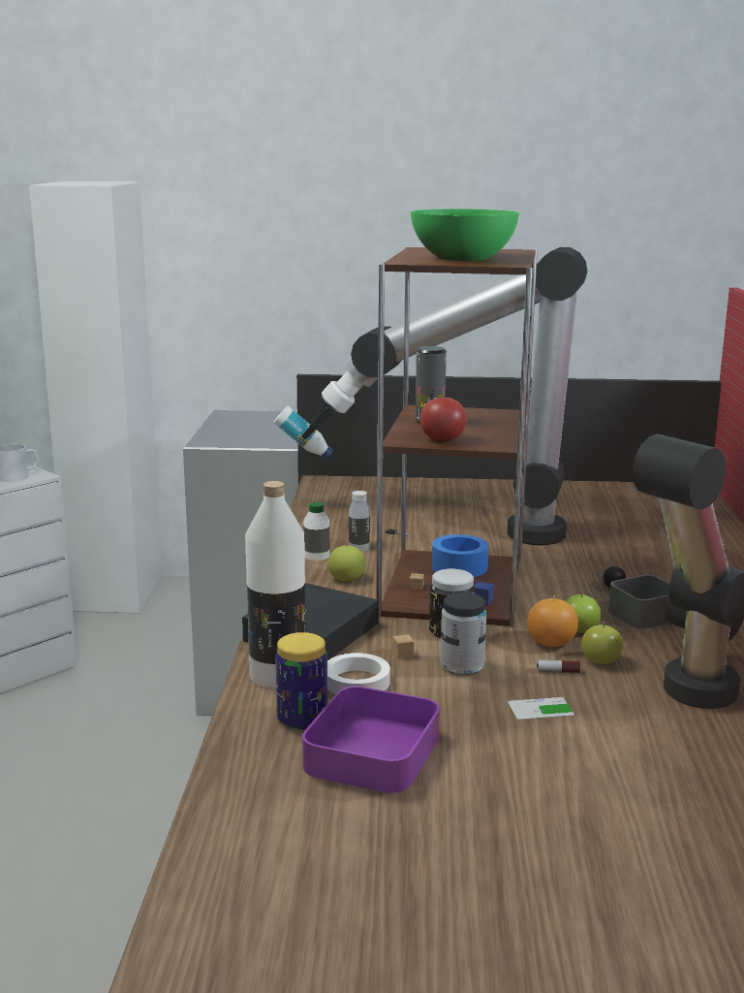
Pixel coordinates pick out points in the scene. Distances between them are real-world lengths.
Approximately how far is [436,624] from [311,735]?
1.365 ft

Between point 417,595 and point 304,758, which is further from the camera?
point 417,595

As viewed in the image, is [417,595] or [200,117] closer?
[417,595]

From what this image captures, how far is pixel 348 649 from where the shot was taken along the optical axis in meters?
1.786

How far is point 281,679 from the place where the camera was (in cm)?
152.6

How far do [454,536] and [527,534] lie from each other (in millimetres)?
200

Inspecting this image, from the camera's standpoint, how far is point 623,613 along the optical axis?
189.4 cm

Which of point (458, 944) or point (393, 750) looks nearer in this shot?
point (458, 944)

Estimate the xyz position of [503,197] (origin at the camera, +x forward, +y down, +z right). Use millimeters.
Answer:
(3887, -1066, 468)

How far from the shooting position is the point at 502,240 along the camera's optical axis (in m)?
1.763

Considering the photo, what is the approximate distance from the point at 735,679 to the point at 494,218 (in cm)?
79.7

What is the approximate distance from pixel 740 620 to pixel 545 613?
312 mm

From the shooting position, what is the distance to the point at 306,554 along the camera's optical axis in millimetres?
2170

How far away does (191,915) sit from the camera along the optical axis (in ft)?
3.840

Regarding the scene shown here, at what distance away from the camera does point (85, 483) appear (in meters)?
3.826

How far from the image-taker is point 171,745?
3111mm

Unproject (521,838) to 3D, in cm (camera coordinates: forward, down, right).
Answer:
(130.4, 40.9, 17.9)
